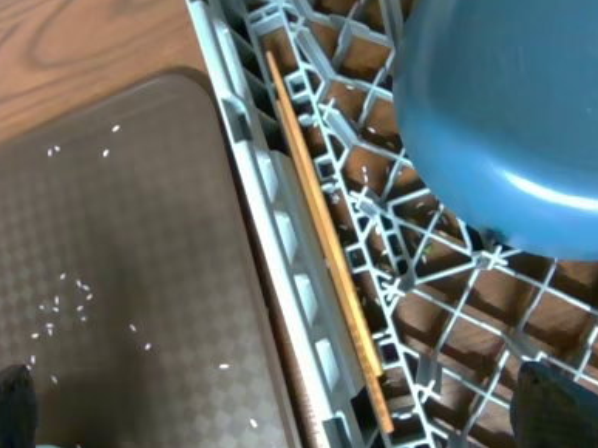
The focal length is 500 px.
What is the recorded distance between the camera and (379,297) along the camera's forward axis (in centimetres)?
33.8

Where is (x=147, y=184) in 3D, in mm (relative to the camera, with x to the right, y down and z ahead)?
(-126, -33, 411)

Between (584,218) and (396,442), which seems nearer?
(584,218)

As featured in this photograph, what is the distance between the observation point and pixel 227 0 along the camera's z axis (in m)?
0.365

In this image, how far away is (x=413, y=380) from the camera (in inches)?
13.02

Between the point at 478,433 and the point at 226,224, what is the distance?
0.227 m

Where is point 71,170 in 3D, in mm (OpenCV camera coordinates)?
(-201, -47, 433)

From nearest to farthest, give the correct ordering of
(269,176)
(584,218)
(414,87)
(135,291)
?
(584,218) → (414,87) → (269,176) → (135,291)

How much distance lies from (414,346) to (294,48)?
230 millimetres

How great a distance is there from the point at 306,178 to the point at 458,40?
0.137 metres

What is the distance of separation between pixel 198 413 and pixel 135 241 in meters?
0.146

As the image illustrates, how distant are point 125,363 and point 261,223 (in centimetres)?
20.8

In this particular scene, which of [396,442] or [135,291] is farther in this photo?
[135,291]

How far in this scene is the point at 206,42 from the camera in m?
0.300

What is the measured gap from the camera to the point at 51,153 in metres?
0.441

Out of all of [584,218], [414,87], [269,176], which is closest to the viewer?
[584,218]

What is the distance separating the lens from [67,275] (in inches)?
16.77

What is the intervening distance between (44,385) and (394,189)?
0.339 meters

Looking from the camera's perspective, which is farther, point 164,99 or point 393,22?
point 164,99

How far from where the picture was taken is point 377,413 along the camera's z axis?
1.079 feet

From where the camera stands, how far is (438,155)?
0.262 metres

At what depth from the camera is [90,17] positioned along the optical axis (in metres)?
0.445

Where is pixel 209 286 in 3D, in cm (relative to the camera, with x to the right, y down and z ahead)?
(-7.0, 4.9, 38.9)
